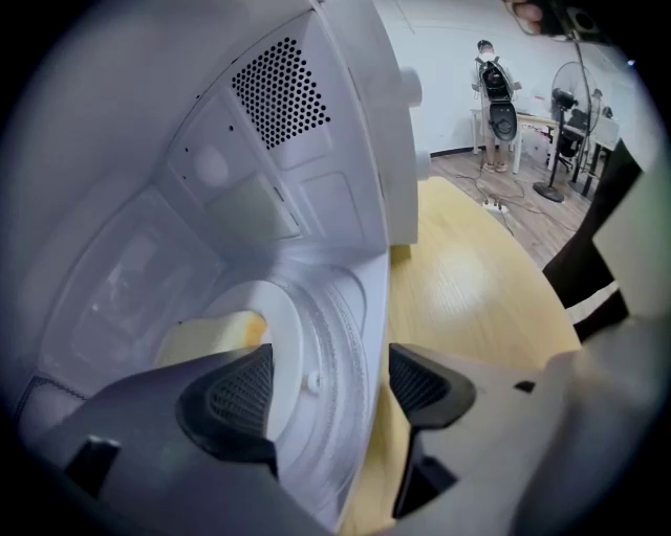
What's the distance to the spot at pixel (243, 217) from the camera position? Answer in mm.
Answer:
The camera is 143 mm from the spot at pixel (243, 217).
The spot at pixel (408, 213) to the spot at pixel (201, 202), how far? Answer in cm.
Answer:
Roughly 22.2 cm.
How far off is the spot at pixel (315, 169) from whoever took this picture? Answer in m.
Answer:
Approximately 0.096 m.
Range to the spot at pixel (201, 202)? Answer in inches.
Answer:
Depth: 5.3 in.
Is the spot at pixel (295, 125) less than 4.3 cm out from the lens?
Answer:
No.
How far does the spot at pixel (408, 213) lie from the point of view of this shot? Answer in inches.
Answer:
Somewhere near 5.9 in.
